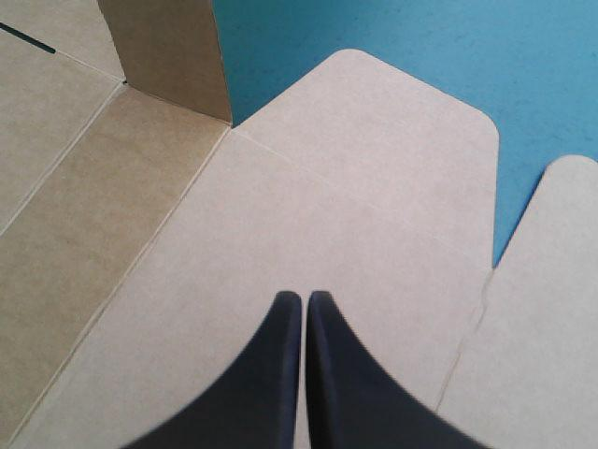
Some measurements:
ok so the point at x=457, y=120 and the point at x=29, y=303, which one is further away from the camera in this shot
A: the point at x=457, y=120 B: the point at x=29, y=303

A

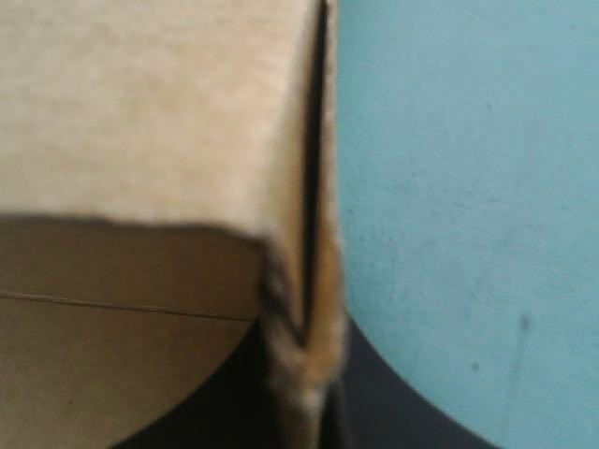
ok so the point at x=443, y=65 and the point at x=257, y=400, which one is further away from the camera in this shot
A: the point at x=443, y=65 B: the point at x=257, y=400

A

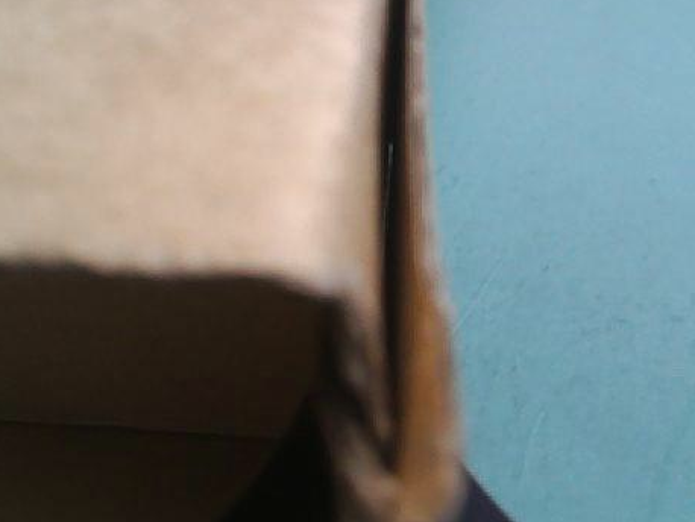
ok so the point at x=328, y=495 and the point at x=584, y=18, which one is further away from the camera in this shot
A: the point at x=584, y=18 B: the point at x=328, y=495

A

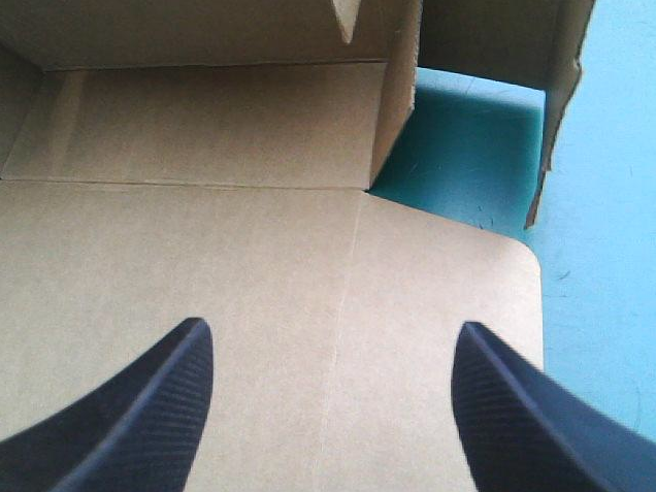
ok so the point at x=188, y=430 and the point at x=454, y=440, which one is further away from the camera in this shot
A: the point at x=454, y=440 B: the point at x=188, y=430

A

